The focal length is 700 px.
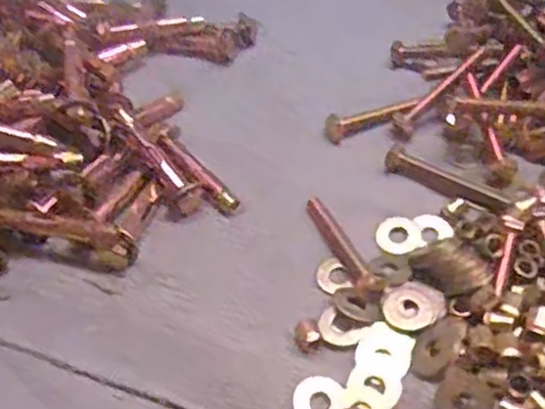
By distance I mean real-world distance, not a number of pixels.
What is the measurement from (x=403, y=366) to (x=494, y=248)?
66 millimetres

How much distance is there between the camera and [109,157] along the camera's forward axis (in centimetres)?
35.3

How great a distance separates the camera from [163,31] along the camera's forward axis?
1.368 ft

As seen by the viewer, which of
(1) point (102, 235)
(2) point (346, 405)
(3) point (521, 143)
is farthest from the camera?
(3) point (521, 143)

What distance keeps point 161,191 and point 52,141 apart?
5.6cm

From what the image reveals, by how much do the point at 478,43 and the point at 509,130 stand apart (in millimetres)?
59

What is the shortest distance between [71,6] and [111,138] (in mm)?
129

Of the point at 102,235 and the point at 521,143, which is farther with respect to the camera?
the point at 521,143

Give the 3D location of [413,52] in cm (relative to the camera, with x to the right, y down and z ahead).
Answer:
(8.2, -8.9, 40.7)

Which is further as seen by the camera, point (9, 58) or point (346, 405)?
point (9, 58)

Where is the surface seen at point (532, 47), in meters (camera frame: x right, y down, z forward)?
(0.140, -0.085, 0.376)

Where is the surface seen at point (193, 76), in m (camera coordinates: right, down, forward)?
(-0.046, -0.075, 0.410)

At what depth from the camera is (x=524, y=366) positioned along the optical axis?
26.2cm

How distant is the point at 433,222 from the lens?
0.328 meters

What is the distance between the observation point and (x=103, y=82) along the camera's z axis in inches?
14.81

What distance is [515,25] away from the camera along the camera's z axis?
0.386 m

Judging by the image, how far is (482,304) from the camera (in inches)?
11.09

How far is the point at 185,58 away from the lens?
41.7 centimetres

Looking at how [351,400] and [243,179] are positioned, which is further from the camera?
[243,179]

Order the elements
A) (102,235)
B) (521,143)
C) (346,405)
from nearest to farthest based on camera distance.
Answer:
(346,405), (102,235), (521,143)

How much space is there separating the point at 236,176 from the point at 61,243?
9.4cm

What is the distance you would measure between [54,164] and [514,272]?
8.51 inches

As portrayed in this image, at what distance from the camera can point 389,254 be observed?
31.9 centimetres
